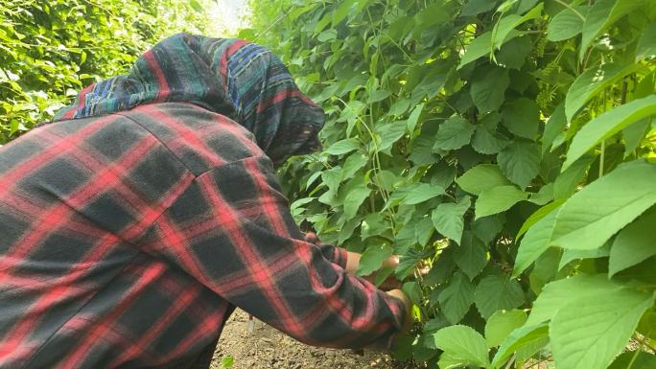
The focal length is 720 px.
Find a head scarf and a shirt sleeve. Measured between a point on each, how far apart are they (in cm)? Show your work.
Head scarf: at (214, 89), depth ≈ 151.8 cm
Shirt sleeve: at (269, 260), depth ≈ 138.1 cm
Offset in the image plane ≈ 36.8 cm
Depth offset = 151.8 - 138.1 = 13.7 cm
Total distance = √(offset in the image plane² + depth offset²) = √(36.8² + 13.7²) = 39.3 cm
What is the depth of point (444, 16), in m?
1.458
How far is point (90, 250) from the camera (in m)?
1.345
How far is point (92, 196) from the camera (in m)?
1.333
